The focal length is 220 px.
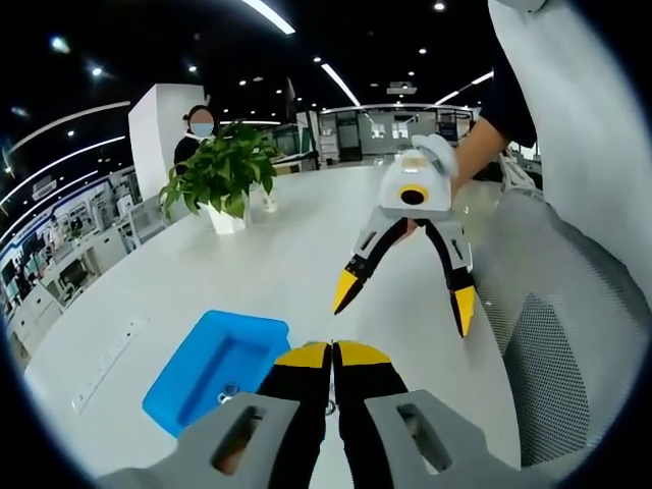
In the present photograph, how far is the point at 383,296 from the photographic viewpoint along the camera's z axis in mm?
306

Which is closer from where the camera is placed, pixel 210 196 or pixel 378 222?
pixel 378 222

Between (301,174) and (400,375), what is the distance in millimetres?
1619

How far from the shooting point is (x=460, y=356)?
188mm

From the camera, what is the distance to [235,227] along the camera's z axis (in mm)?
632

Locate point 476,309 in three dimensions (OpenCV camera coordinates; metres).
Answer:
(0.206, 0.090, 0.242)

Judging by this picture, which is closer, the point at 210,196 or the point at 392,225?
the point at 392,225

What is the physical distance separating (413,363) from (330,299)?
15.9cm

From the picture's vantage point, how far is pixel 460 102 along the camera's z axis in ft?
13.706

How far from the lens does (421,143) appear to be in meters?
0.187

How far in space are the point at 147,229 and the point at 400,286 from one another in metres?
2.604

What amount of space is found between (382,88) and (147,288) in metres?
5.934

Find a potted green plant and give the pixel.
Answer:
(219, 178)

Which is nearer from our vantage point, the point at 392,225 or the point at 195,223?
the point at 392,225

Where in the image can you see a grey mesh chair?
(571, 336)

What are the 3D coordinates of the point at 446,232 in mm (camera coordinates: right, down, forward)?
(122, -13, 201)

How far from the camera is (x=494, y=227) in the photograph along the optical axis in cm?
28.2

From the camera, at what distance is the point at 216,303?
333 mm

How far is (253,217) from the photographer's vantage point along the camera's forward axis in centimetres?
75.1
